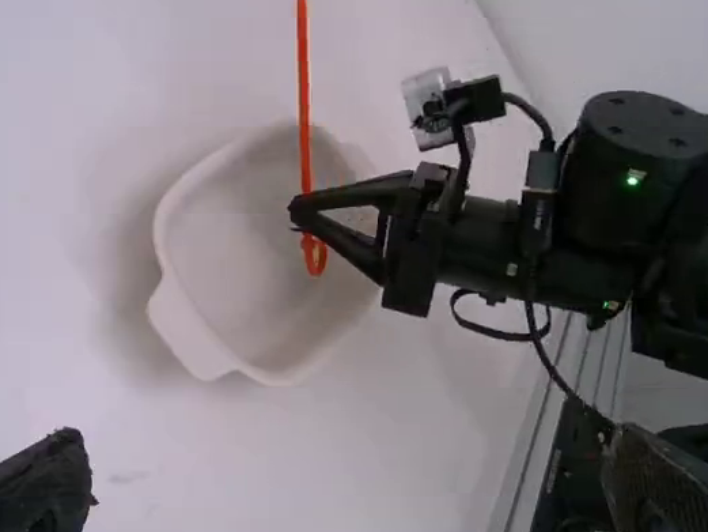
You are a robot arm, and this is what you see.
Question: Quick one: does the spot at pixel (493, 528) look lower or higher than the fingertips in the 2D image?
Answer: lower

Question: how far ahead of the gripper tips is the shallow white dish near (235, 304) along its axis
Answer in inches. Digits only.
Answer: 9.4

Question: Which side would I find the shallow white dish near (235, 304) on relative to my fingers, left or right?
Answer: left

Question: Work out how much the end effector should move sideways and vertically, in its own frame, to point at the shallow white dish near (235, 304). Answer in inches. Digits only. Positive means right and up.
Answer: (-2.9, -4.3)

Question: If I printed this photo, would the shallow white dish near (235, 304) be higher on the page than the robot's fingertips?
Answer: yes

